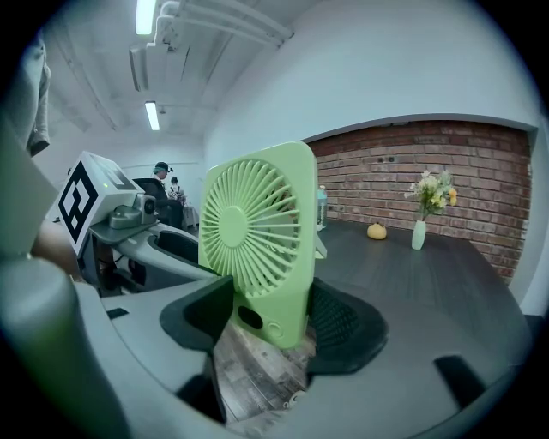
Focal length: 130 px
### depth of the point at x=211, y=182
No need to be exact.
12 centimeters.

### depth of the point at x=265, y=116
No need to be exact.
126 centimeters.

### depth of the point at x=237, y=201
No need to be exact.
10 centimeters.

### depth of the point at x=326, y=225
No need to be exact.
84 centimeters.

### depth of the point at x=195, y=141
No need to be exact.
356 centimeters.

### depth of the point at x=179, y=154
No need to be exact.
336 centimeters.

